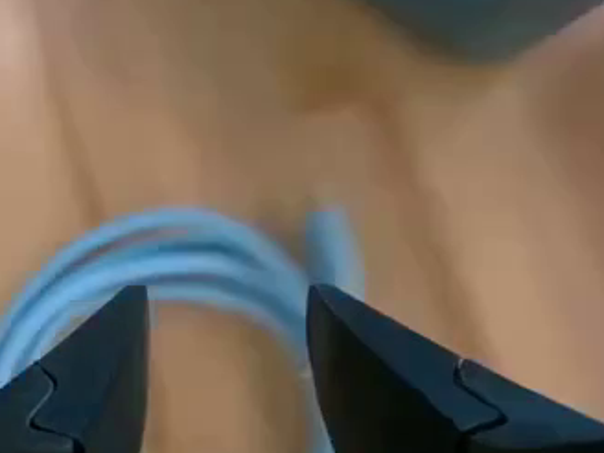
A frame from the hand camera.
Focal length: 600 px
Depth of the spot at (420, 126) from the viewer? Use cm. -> About 23.3 cm.
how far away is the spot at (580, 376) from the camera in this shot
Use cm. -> About 22.2 cm.
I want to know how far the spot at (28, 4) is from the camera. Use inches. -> About 8.6 in.
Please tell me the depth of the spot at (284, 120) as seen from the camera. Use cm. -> About 22.5 cm.
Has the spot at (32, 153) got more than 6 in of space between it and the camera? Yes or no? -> Yes.
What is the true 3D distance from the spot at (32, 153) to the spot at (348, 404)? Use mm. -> About 161 mm.
